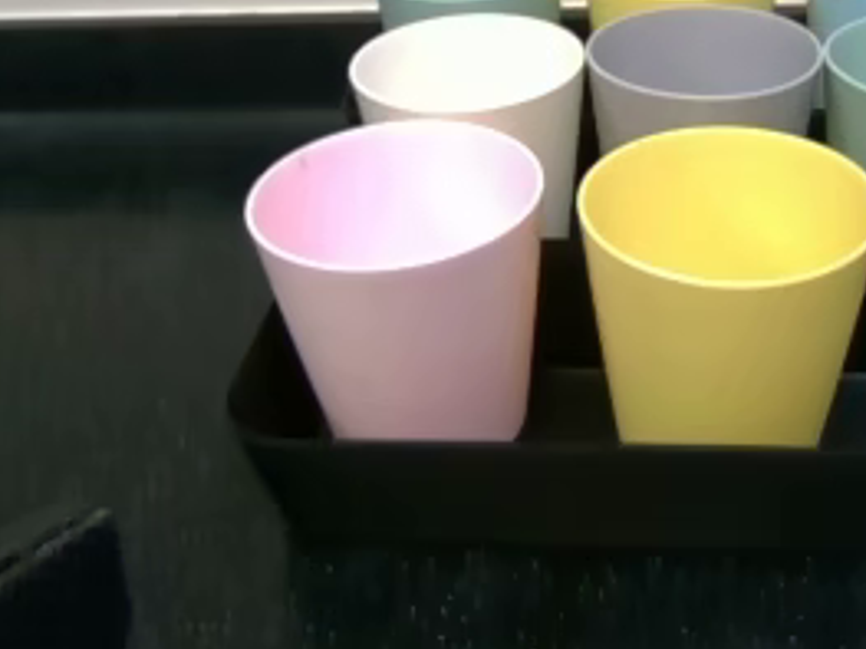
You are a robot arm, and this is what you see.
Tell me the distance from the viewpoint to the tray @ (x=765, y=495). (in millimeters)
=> 262 mm
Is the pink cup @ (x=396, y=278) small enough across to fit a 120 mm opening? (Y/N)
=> Y
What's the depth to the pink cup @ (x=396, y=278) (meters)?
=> 0.242 m
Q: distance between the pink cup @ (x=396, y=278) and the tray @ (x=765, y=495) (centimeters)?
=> 10.4 cm
